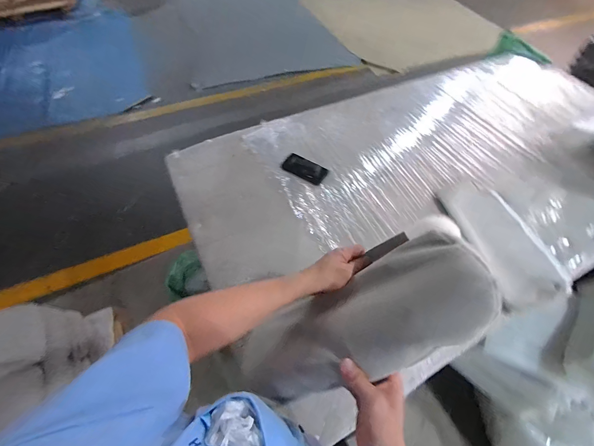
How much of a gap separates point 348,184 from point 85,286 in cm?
152.5

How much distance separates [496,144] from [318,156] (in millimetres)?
789

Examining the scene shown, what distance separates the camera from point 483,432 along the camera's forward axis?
46.96 inches

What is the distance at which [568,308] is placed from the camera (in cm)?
110.4

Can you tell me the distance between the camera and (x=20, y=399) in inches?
35.40

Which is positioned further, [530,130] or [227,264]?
[530,130]

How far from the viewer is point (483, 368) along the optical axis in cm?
112.4

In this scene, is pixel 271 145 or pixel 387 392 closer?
pixel 387 392

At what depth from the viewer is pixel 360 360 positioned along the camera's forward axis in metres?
0.40

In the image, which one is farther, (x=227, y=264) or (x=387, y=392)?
(x=227, y=264)

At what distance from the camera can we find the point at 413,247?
17.48 inches

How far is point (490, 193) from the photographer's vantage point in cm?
96.4

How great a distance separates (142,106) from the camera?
229.4 cm

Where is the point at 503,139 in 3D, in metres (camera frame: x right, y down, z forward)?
(0.886, -0.357, 1.167)

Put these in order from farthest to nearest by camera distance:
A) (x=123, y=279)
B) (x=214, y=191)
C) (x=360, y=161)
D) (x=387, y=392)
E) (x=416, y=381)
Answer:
1. (x=123, y=279)
2. (x=360, y=161)
3. (x=214, y=191)
4. (x=416, y=381)
5. (x=387, y=392)

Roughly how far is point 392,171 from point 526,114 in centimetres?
80.0

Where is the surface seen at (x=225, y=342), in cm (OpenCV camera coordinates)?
(-10.8, 18.1, 41.2)

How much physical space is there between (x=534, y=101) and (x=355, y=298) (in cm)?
173.6

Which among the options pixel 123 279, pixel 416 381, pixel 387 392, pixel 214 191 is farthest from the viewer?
pixel 123 279

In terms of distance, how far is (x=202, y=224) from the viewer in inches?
34.51

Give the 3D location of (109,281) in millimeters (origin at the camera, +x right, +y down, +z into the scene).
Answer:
(-1089, 339, 1579)

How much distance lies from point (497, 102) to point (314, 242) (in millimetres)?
1245

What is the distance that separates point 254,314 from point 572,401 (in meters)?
1.22
